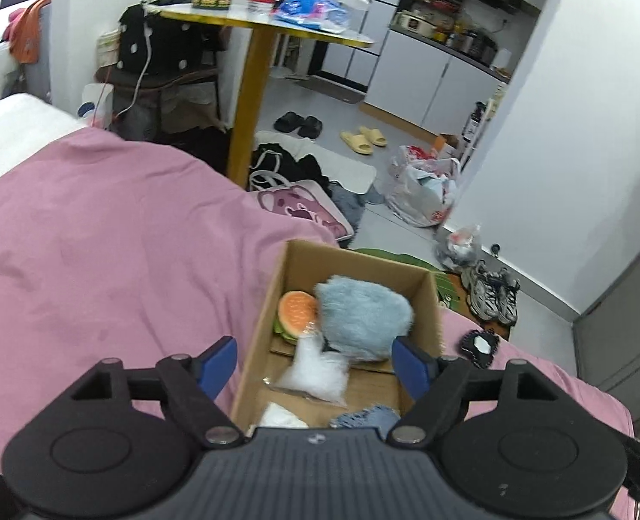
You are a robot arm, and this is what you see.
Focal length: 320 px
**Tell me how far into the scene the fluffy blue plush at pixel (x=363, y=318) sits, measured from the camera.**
Estimated at 280 millimeters.

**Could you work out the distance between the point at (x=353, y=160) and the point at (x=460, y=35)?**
Roughly 1544 millimeters.

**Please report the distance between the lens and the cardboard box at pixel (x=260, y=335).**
The cardboard box at pixel (x=260, y=335) sits about 238 millimeters away.

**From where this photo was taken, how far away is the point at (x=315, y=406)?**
The camera is 282 millimeters from the point at (x=315, y=406).

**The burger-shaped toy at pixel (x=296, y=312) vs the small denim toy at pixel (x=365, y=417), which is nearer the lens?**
Closer: the small denim toy

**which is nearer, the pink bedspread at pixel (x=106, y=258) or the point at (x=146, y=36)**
It looks like the pink bedspread at pixel (x=106, y=258) is nearer.

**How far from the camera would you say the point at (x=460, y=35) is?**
Depth: 1860 millimeters.

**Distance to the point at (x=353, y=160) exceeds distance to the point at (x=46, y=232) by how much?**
1345 millimeters.

